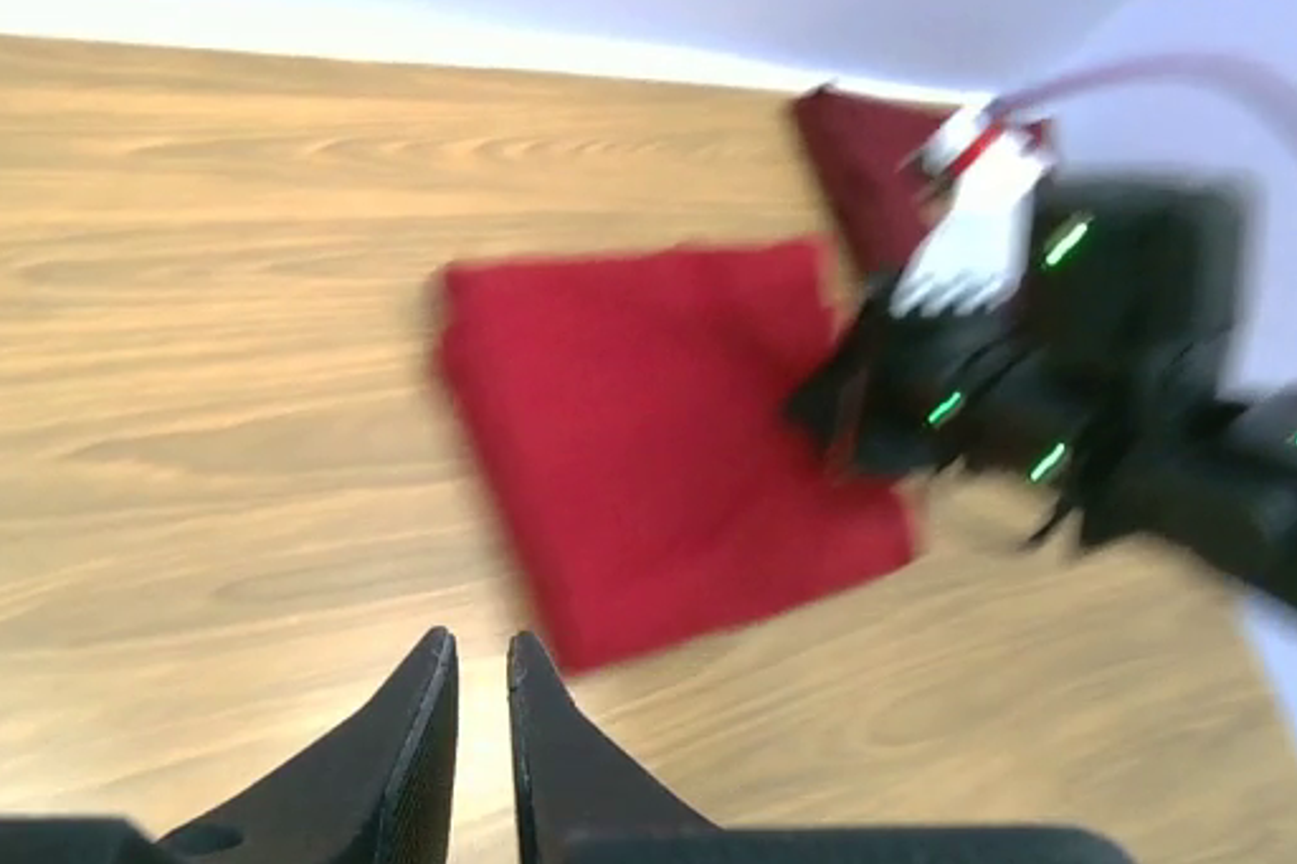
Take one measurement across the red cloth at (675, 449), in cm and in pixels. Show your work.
Physical span ≈ 21.7 cm
Edge pixels: (617, 258), (729, 623)
Span in pixels = √((729 - 617)² + (623 - 258)²) = 382 px
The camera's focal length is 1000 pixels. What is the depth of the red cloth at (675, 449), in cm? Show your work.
Depth = focal length × physical span / span in pixels = 1000 × 21.7 / 382 = 56.8 cm
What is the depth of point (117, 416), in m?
0.45
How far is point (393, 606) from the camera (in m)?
0.47
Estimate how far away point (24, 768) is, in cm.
38.5
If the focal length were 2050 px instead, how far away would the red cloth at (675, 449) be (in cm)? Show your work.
Depth = focal length × physical span / span in pixels = 2050 × 21.7 / 382 = 116.5 cm
